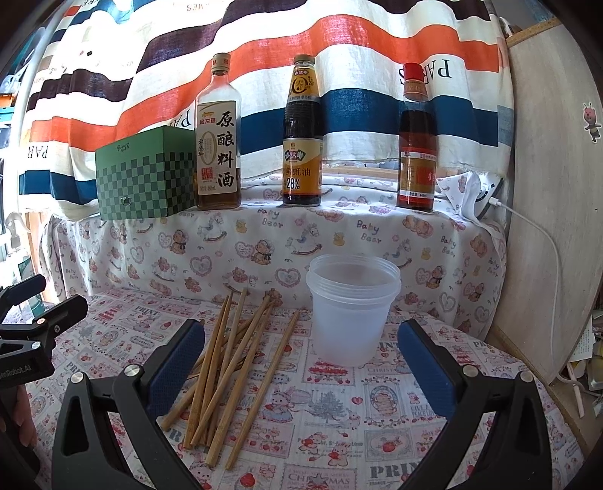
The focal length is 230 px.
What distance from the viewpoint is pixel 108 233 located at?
1.059 ft

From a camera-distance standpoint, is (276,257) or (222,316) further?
(276,257)

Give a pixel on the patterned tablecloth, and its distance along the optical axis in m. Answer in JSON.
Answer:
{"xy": [339, 407], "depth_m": 0.177}

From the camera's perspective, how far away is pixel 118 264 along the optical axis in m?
0.34

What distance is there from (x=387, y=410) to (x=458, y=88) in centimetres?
42.6

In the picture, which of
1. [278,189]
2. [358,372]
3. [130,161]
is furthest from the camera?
[278,189]

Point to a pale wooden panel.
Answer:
[550,211]

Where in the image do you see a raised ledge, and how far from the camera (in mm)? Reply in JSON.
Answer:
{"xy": [339, 226], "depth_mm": 300}

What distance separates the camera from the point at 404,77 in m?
0.27

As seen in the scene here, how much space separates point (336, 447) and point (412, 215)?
0.951 ft

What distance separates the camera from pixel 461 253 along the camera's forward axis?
0.28 m

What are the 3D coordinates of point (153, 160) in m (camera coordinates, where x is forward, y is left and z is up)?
(0.257, 0.208, 0.132)

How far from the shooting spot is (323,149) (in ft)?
1.02

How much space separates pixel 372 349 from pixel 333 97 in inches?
12.80

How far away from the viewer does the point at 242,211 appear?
0.31 m

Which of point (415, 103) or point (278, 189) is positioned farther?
point (278, 189)

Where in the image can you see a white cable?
(557, 264)

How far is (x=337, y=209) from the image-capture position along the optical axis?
31.3cm

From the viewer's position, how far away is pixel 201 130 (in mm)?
275

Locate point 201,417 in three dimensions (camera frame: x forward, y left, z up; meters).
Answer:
(0.149, 0.087, -0.141)

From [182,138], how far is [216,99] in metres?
0.08

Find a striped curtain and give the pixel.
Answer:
(339, 45)
